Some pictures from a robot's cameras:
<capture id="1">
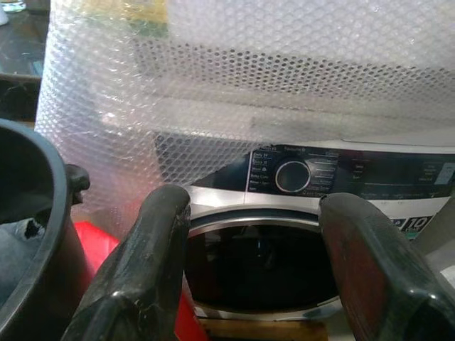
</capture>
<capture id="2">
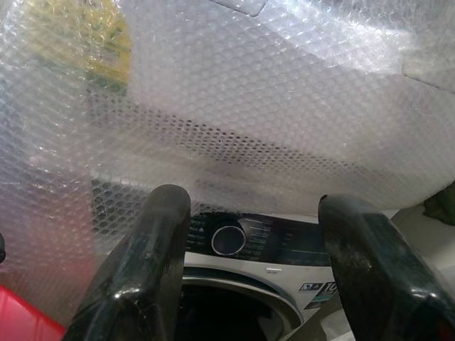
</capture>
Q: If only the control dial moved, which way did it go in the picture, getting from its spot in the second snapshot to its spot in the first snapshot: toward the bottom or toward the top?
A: toward the top
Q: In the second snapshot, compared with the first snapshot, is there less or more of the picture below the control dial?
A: less
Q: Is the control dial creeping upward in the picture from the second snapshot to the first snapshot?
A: yes
